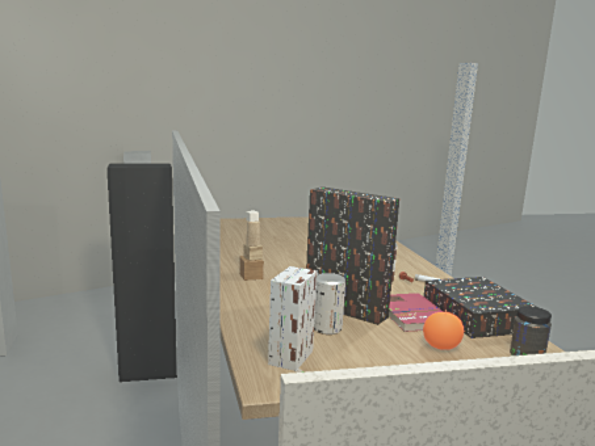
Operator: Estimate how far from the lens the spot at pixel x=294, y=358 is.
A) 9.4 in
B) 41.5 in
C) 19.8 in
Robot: B)
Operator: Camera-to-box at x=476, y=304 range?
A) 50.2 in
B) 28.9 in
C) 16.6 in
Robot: A)
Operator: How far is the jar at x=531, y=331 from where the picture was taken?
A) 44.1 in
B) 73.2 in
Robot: A)
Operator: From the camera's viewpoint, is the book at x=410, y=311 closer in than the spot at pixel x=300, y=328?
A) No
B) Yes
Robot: A)
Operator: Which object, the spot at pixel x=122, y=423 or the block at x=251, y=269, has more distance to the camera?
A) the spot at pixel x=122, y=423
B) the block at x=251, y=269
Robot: A)
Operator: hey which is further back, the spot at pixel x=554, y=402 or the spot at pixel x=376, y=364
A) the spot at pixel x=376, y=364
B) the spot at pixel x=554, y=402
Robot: A)
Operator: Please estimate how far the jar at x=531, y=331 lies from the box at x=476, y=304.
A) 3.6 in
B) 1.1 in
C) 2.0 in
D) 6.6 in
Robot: D)
